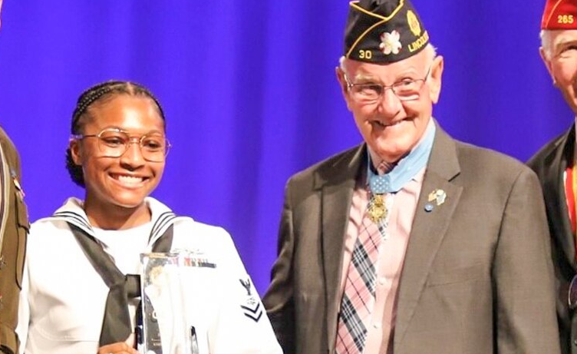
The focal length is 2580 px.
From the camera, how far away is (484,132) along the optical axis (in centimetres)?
892

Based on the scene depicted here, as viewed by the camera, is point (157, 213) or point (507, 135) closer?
point (157, 213)

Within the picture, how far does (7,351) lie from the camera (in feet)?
16.0

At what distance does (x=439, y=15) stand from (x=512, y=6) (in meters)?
0.26

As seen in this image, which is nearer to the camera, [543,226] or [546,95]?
[543,226]

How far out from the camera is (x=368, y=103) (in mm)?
5564

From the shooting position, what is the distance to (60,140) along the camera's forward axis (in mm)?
8921

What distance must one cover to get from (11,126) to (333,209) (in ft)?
11.1

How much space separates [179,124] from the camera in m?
8.95

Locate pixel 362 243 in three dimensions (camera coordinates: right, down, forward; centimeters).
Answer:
(16, 14, 549)

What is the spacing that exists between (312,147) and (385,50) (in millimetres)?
3476

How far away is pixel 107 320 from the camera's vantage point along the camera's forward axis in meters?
5.17

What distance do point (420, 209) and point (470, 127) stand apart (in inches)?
140

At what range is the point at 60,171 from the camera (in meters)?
8.87

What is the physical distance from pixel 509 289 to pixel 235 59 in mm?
3918

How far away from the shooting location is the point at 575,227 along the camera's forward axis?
5.52m

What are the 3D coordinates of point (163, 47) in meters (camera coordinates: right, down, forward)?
(-0.43, -0.45, 9.00)

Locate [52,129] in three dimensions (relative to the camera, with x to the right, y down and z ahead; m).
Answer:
(-0.81, -0.16, 8.91)

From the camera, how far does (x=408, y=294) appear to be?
5.24 m

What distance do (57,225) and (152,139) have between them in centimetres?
28

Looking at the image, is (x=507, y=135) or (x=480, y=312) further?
(x=507, y=135)
